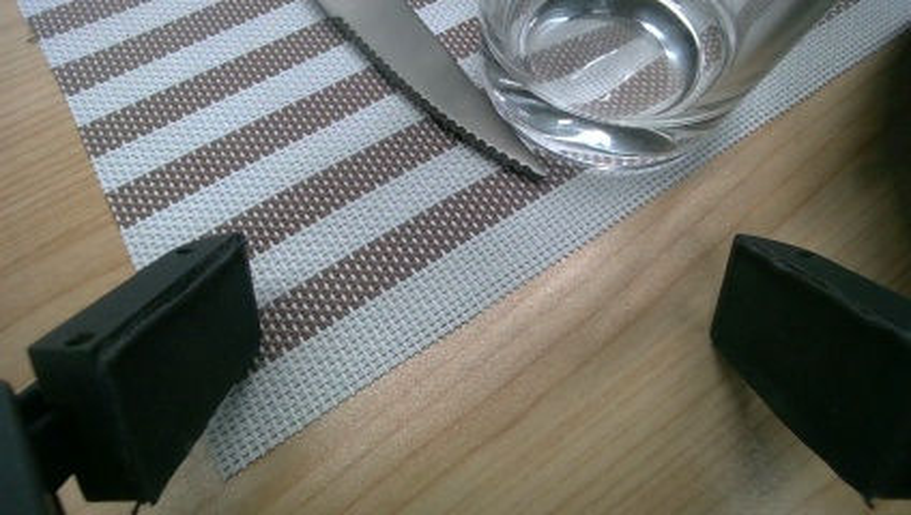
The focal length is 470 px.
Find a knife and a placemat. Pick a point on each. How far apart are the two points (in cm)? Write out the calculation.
Knife: pixel (381, 24), depth ≈ 12.5 cm
Placemat: pixel (254, 136), depth ≈ 11.4 cm
Offset across the image ≈ 4.4 cm
Depth offset = 12.5 - 11.4 = 1.1 cm
Straight-line distance = √(offset across the image² + depth offset²) = √(4.4² + 1.1²) = 4.5 cm
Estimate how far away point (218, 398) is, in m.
0.070
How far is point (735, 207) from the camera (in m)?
0.107
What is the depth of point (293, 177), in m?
0.109
